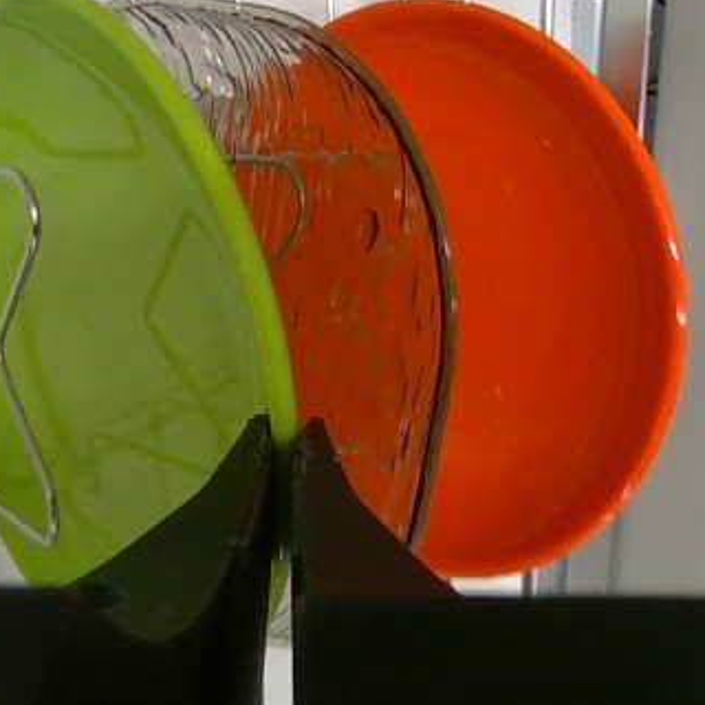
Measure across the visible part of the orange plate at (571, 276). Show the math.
True size: about 12.5 cm
Opposite edges: (482, 8), (575, 542)
Apparent size = sqrt((575 - 482)^2 + (542 - 8)^2) = 542 px
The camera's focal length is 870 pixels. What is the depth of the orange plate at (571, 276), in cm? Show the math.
Depth = focal length * true size / apparent size = 870 * 12.5 / 542 = 20.1 cm
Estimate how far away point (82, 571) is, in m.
0.208
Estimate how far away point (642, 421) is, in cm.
18.8
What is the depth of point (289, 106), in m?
0.167
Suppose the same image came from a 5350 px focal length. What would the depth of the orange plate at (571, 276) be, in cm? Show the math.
Depth = focal length * true size / apparent size = 5350 * 12.5 / 542 = 123.4 cm
